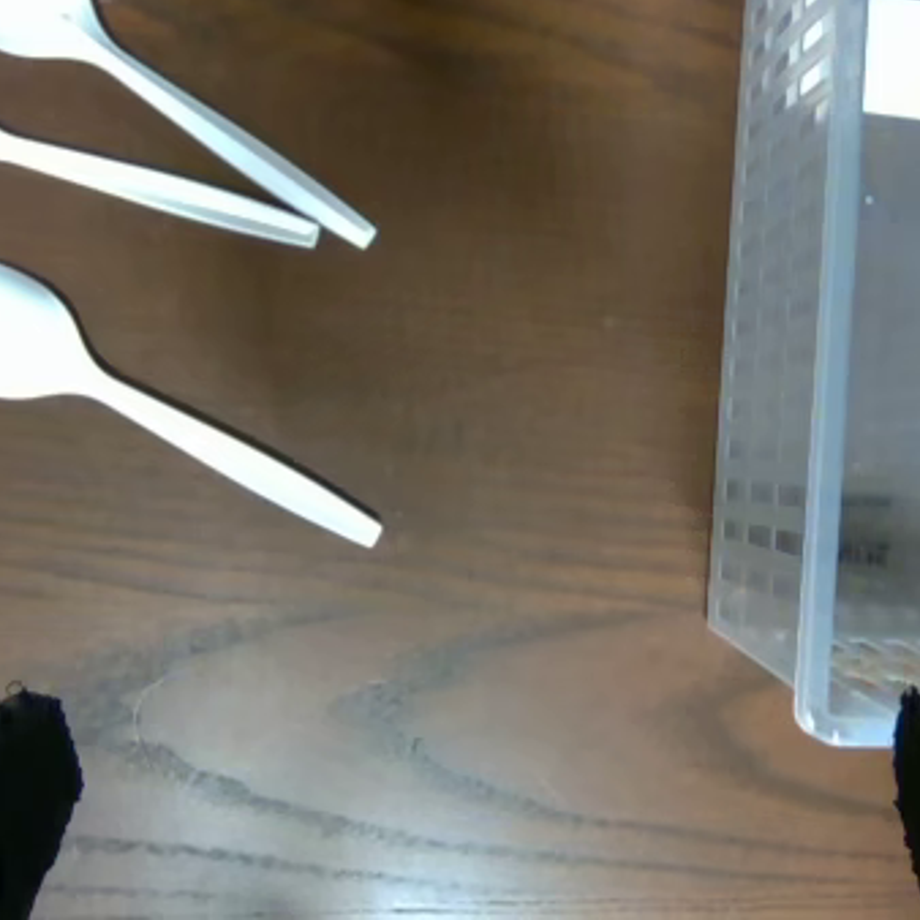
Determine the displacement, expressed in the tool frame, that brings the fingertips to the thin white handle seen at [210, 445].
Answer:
3.3 inches left, 2.2 inches down, 7.0 inches forward
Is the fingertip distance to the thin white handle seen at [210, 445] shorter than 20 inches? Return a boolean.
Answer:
True
